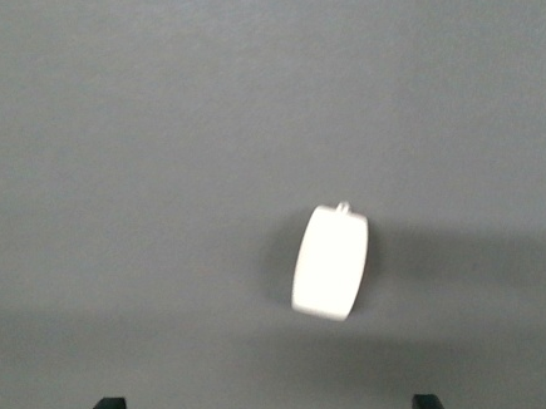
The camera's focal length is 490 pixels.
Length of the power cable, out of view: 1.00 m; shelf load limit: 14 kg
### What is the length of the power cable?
The power cable is 1.00 m long.

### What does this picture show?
A small white barrel-shaped object with a little nub at one end lies on a plain grey surface, with two dark tips just visible at the bottom edge.

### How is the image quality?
The image is slightly blurry and grainy, and the white object looks overexposed.

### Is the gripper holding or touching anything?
Nothing that can be seen.

### Measure how far the spot at pixel x=460, y=206 and the point at x=331, y=264 are from each other.
Approximately 3.4 in.

### What is the distance between the camera and the spot at pixel x=444, y=265?
Approximately 11.4 in.

